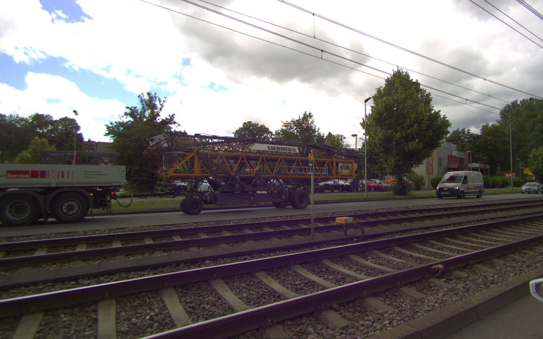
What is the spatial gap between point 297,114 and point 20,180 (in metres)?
24.7

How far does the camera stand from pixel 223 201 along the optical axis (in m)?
14.5

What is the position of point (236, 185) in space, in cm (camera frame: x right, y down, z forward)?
(-183, 65, 1365)

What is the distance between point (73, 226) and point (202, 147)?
6166mm

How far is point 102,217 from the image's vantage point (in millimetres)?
10600

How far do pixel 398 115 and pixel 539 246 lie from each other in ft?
73.2

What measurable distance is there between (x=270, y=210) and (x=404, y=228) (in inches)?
261

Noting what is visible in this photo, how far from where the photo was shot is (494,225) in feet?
28.3

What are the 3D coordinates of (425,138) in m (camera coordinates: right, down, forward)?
(15.10, -3.18, 27.68)

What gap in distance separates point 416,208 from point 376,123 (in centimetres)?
1549

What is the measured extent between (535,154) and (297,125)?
6378 cm

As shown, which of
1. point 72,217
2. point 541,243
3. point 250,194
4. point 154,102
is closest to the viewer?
point 541,243

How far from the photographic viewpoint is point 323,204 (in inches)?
683

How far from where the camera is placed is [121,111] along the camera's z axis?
20386 mm

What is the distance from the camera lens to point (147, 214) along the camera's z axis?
1184cm

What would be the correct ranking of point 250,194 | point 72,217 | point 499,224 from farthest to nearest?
point 250,194 → point 72,217 → point 499,224

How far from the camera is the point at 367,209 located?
1203 centimetres

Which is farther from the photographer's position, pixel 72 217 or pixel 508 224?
pixel 72 217

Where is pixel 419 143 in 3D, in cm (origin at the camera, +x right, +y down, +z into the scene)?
(1259, -230, 2408)

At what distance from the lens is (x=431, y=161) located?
5099cm

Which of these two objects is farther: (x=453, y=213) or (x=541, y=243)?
(x=453, y=213)

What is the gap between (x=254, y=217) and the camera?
9208mm

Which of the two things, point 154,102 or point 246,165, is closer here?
point 246,165
